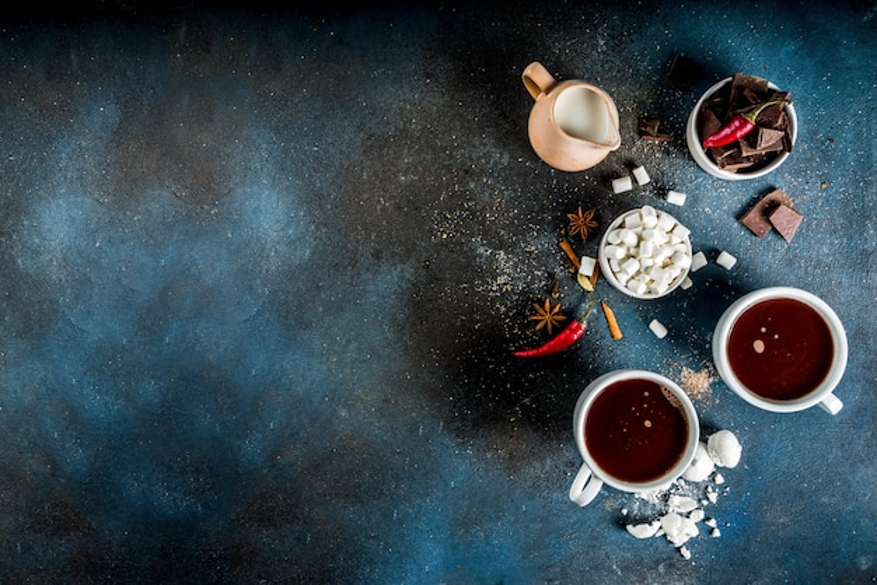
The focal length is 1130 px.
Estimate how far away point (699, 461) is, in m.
0.955
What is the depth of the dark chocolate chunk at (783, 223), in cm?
95.3
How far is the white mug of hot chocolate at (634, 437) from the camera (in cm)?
92.2
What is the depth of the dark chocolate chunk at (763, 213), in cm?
95.8
